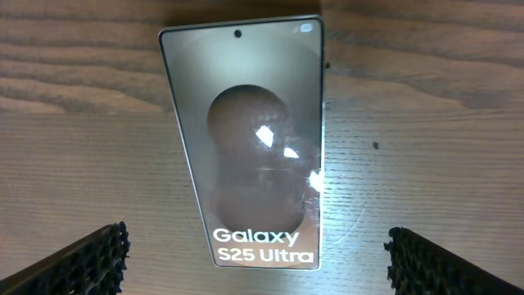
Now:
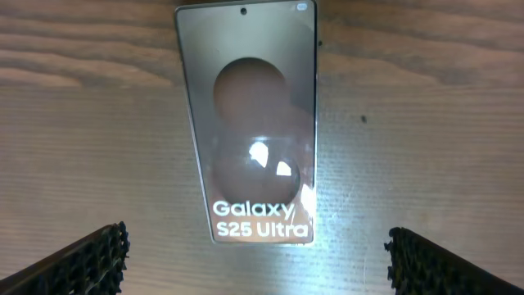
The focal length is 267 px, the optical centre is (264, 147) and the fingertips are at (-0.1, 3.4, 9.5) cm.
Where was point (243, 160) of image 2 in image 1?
[243, 190]
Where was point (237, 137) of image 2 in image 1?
[235, 168]
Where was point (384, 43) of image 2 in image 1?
[402, 63]
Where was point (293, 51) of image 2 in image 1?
[296, 78]
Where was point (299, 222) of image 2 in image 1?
[304, 249]
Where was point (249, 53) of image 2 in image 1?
[246, 80]
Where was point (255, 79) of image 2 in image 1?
[254, 108]
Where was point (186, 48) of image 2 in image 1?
[174, 74]
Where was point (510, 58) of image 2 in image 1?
out of view
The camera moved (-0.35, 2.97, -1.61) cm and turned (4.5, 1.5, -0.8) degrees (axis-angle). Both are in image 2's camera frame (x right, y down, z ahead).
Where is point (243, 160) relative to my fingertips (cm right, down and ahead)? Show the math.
Match in image 1: (243, 190)
Lens distortion: small
Without the rotation = (243, 190) rotated by (-4.5, -1.5, 0.8) degrees = (235, 212)
Parallax in y = 212 − 160 = 52 px
Pixels from centre = 212 − 147 = 65 px
Depth = (focal length × move down − pixels from centre × move ahead) ÷ parallax = (267 × 2.97 − 65 × (-1.61)) ÷ 52 = (792.99 − (-104.65)) ÷ 52 = 897.64 ÷ 52 = 17.3 cm
Right of the camera = (x − centre x) × depth ÷ focal length = (243 − 264) × 17.3 ÷ 267 = -1.4 cm
Down from the camera = (y − centre y) × depth ÷ focal length = (160 − 147) × 17.3 ÷ 267 = 0.8 cm
Offset = (right, down, depth) − fingertips = (-1.4, 0.8, 17.3) − (-0.1, 3.4, 9.5) = (-1.3, -2.6, 7.8) cm
Is that point where the fingertips would close? no
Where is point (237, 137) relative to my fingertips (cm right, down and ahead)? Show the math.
Match in image 1: (235, 168)
Lens distortion: small
Without the rotation = (235, 168) rotated by (-4.5, -1.5, 0.8) degrees = (227, 189)
Parallax in y = 189 − 137 = 52 px
Pixels from centre = 189 − 147 = 42 px
Depth = (focal length × move down − pixels from centre × move ahead) ÷ parallax = (267 × 2.97 − 42 × (-1.61)) ÷ 52 = (792.99 − (-67.62)) ÷ 52 = 860.61 ÷ 52 = 16.6 cm
Right of the camera = (x − centre x) × depth ÷ focal length = (237 − 264) × 16.6 ÷ 267 = -1.7 cm
Down from the camera = (y − centre y) × depth ÷ focal length = (137 − 147) × 16.6 ÷ 267 = -0.6 cm
Offset = (right, down, depth) − fingertips = (-1.7, -0.6, 16.6) − (-0.1, 3.4, 9.5) = (-1.6, -4.0, 7.1) cm
Is that point where the fingertips would close? no
